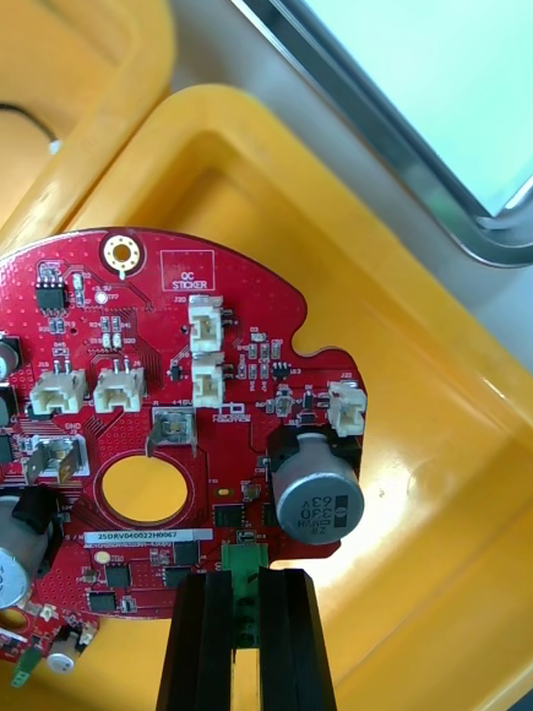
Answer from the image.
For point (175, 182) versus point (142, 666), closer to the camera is point (175, 182).
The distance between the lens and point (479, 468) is 0.284 m.
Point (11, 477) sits 0.107 m from the camera.
